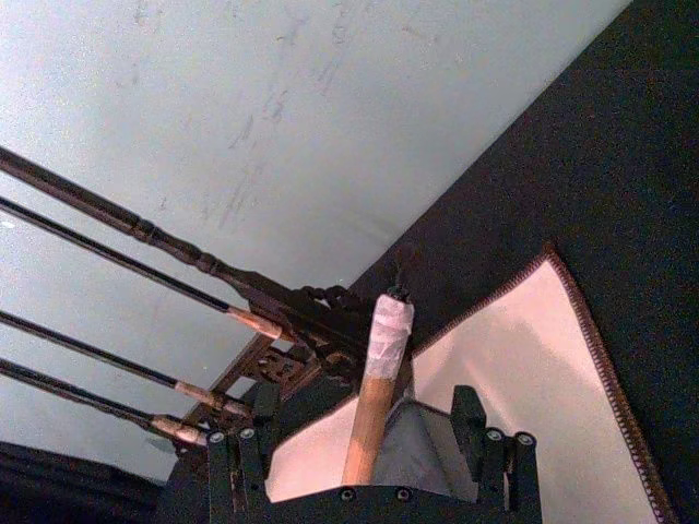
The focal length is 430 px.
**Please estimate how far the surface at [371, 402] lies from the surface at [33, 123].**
about 16.2 in

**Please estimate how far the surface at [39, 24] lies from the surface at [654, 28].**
about 17.0 in

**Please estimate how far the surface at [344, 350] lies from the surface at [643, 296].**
about 6.8 in

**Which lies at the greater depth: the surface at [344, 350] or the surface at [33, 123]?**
the surface at [33, 123]

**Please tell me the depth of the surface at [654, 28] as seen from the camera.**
about 10.1 in

